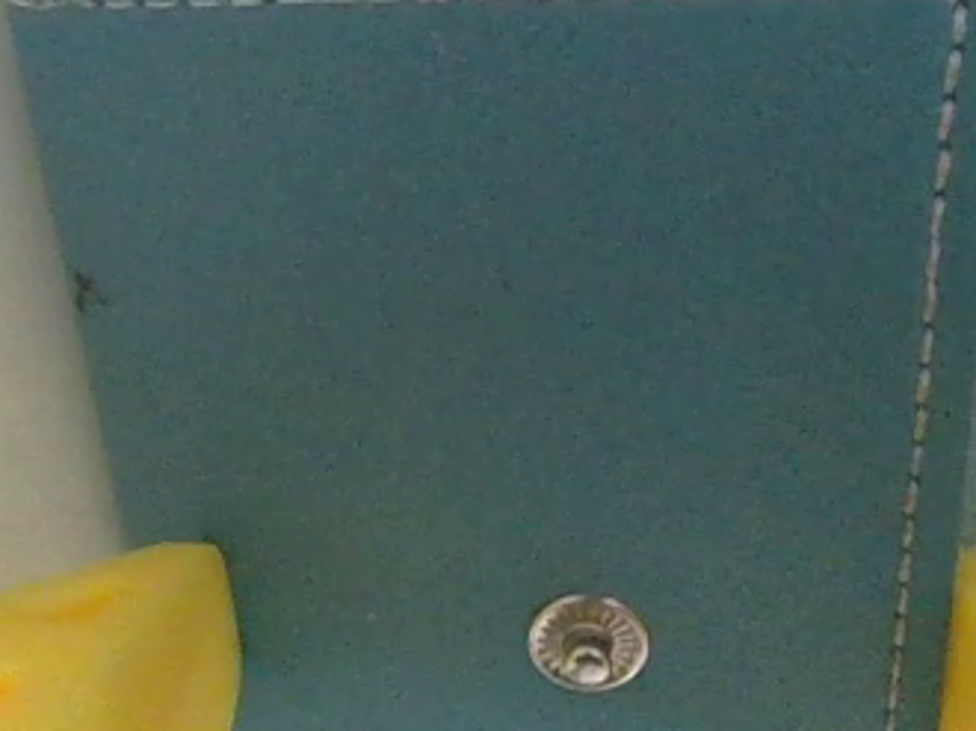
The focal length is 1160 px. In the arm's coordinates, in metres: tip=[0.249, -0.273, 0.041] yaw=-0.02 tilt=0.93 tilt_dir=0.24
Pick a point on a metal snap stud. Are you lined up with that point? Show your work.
Metal snap stud: at (587, 643)
Where the gripper would land, going straight down: (569, 607)
Error right in the picture ≈ -0.006 m
Error up in the picture ≈ 0.002 m
Picture right, in the arm's axes = (cos(yaw), sin(yaw)) = (cos(-0.02), sin(-0.02)) = (1.000, -0.020)
Picture up, in the arm's axes = (-sin(yaw), cos(yaw)) = (0.020, 1.000)
Move = error right × picture right + error up × picture up = -0.006 × (1.000, -0.020) + 0.002 × (0.020, 1.000) = (-0.006, 0.002) m
Target = tip + move = (0.249, -0.273) + (-0.006, 0.002) = (0.243, -0.271) m
Distance to move = √((-0.006)² + 0.002²) = 0.006 m
Lined up (within 0.02 m)? 0.006 < 0.02, so yes
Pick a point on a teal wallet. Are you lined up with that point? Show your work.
Teal wallet: at (563, 401)
Where the gripper would land, going straight down: (569, 607)
Error right in the picture ≈ -0.008 m
Error up in the picture ≈ 0.023 m
Picture right, in the arm's axes = (cos(yaw), sin(yaw)) = (cos(-0.02), sin(-0.02)) = (1.000, -0.020)
Picture up, in the arm's axes = (-sin(yaw), cos(yaw)) = (0.020, 1.000)
Move = error right × picture right + error up × picture up = -0.008 × (1.000, -0.020) + 0.023 × (0.020, 1.000) = (-0.008, 0.023) m
Target = tip + move = (0.249, -0.273) + (-0.008, 0.023) = (0.241, -0.250) m
Distance to move = √((-0.008)² + 0.023²) = 0.024 m
Lined up (within 0.02 m)? 0.024 ≥ 0.02, so no
